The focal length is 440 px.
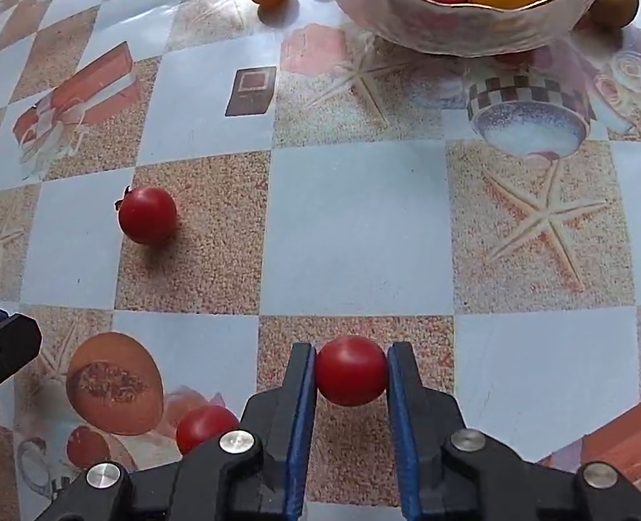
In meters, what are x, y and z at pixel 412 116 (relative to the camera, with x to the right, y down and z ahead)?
(0.034, -0.054, 0.157)

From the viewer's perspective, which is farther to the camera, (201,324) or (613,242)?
(201,324)

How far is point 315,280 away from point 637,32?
0.603 ft

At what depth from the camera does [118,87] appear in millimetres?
199

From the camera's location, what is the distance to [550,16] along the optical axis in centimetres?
11.4

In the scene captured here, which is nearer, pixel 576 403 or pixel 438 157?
pixel 576 403

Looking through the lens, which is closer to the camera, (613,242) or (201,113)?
(613,242)

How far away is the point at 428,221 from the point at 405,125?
39 millimetres

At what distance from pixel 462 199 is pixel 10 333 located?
0.576 ft

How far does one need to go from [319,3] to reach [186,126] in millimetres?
84

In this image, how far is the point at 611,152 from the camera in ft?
0.447

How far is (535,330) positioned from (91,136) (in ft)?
0.703

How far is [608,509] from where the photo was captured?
0.051m

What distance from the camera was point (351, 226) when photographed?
0.500 ft

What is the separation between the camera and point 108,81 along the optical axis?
203mm

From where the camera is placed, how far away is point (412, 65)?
163 mm

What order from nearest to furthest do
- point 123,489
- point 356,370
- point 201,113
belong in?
point 123,489 → point 356,370 → point 201,113

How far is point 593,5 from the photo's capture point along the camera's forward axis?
0.454ft

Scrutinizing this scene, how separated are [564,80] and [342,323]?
5.10 inches

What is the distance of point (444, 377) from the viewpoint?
5.25 inches

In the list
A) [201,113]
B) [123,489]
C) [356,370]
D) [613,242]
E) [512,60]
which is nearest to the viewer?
[123,489]

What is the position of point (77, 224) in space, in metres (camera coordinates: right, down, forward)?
(-0.113, -0.016, 0.183)

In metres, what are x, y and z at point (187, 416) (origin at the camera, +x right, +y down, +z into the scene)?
(-0.044, 0.051, 0.133)
